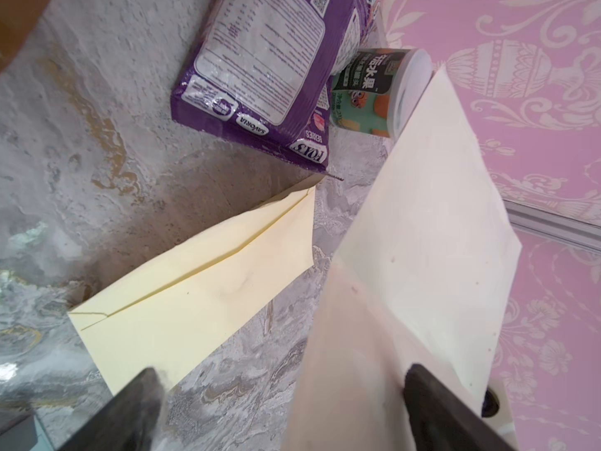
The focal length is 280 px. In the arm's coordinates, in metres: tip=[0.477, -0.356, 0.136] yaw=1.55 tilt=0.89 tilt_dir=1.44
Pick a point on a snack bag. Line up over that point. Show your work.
Snack bag: at (267, 62)
Where the gripper would land: (124, 245)
Error right in the image ≈ 0.089 m
Error up in the image ≈ 0.082 m
Image right, in the arm's axes = (cos(yaw), sin(yaw)) = (cos(1.55), sin(1.55)) = (0.021, 1.000)
Image up, in the arm's axes = (-sin(yaw), cos(yaw)) = (-1.000, 0.021)
Move = error right · image right + error up · image up = 0.089 · (0.021, 1.000) + 0.082 · (-1.000, 0.021) = (-0.080, 0.091) m
New position = tip + move = (0.477, -0.356) + (-0.080, 0.091) = (0.397, -0.265) m
Distance to move = √((-0.080)² + 0.091²) = 0.121 m
Lined up before the move (within 0.02 m)? 0.121 ≥ 0.02, so no
